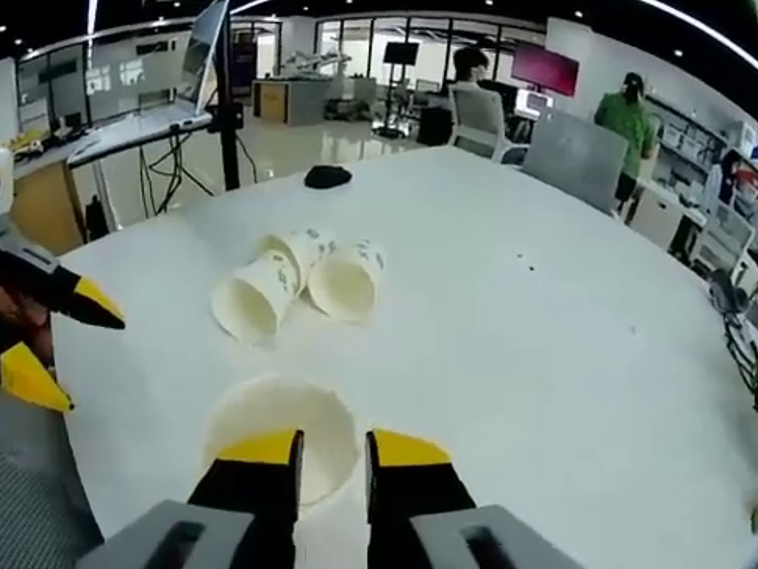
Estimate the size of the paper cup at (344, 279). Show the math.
Physical size ≈ 7.7 cm
Edges: (335, 316), (353, 246)
Size in the image = √((353 - 335)² + (316 - 246)²) = 72 px
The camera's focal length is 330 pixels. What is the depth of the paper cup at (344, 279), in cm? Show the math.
Depth = focal length × physical size / size in the image = 330 × 7.7 / 72 = 35.3 cm
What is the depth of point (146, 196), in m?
2.53
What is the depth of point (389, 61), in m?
3.67
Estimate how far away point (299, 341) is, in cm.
31.8
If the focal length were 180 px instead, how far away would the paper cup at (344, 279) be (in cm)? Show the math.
Depth = focal length × physical size / size in the image = 180 × 7.7 / 72 = 19.2 cm
